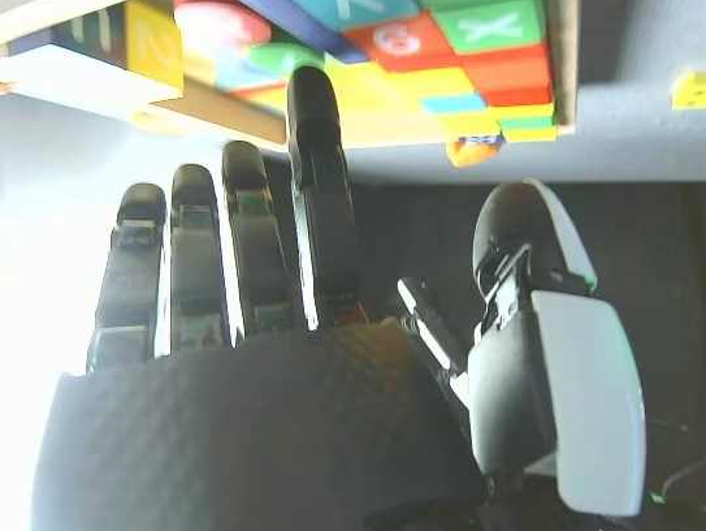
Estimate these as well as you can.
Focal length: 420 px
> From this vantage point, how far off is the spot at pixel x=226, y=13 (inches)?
Approx. 5.2 in
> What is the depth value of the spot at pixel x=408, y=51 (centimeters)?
Approx. 15.1 cm
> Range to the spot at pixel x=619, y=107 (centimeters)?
Approx. 34.7 cm
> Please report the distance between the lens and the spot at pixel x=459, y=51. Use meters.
Approx. 0.149 m
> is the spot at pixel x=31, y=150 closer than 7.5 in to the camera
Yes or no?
No
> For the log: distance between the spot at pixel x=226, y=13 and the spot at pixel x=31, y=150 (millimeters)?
Approx. 350 mm
